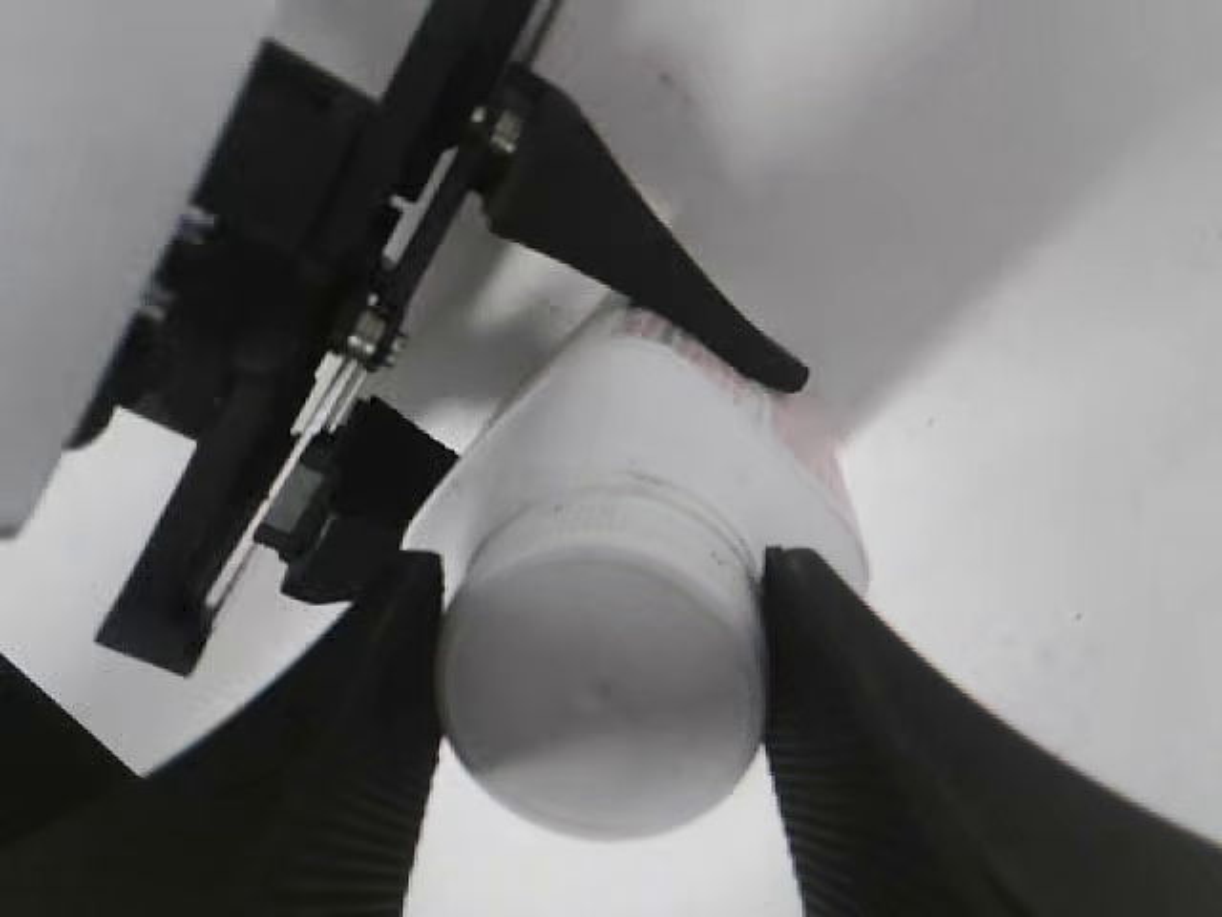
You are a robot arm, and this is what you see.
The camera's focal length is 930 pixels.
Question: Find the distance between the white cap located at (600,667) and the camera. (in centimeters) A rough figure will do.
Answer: 10 cm

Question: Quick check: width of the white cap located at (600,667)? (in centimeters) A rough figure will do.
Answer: 3 cm

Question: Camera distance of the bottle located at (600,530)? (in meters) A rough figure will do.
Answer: 0.10 m

